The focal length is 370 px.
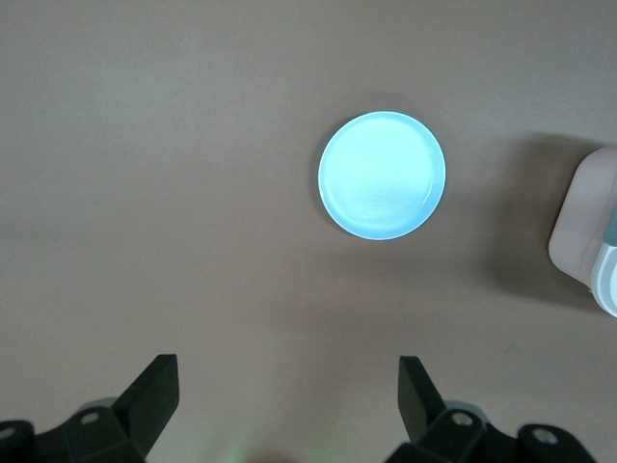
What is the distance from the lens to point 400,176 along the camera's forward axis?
1.823ft

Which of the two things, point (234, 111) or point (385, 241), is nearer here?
point (234, 111)

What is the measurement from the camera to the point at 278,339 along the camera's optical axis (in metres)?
0.618

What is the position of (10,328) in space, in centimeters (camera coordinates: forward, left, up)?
(60.7, 49.4, -15.2)

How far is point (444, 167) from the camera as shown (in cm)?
55.0

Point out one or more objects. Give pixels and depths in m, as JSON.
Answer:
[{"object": "box", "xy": [582, 226], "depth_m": 0.501}]

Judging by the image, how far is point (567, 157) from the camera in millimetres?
556

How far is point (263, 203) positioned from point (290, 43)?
22.6 cm

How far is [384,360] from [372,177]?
1.008ft

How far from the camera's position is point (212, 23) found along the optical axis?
508 mm

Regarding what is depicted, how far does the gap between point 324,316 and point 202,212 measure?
9.99 inches

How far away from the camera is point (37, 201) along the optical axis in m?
0.560

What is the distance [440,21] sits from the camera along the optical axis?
0.511 metres

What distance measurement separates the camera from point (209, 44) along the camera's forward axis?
0.514 m

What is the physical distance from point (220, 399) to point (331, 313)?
0.250 m

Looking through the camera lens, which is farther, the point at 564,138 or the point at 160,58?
the point at 564,138

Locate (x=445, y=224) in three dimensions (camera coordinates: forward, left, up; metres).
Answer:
(0.578, -0.208, 0.018)

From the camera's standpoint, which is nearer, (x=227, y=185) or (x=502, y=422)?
(x=227, y=185)
